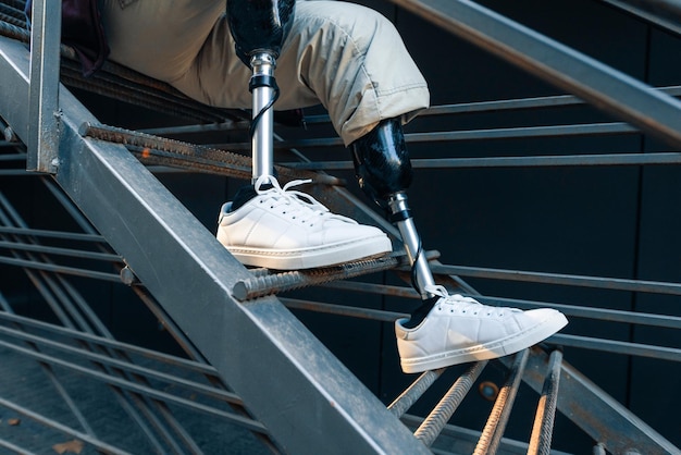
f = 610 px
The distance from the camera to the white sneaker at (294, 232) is 36.1 inches.
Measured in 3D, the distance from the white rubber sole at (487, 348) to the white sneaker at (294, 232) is 15.5 inches.
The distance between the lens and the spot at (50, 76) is 37.0 inches.
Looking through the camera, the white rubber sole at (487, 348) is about 40.6 inches away.
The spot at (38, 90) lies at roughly 36.8 inches from the camera.
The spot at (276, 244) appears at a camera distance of 36.3 inches.
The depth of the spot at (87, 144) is 35.4 inches.
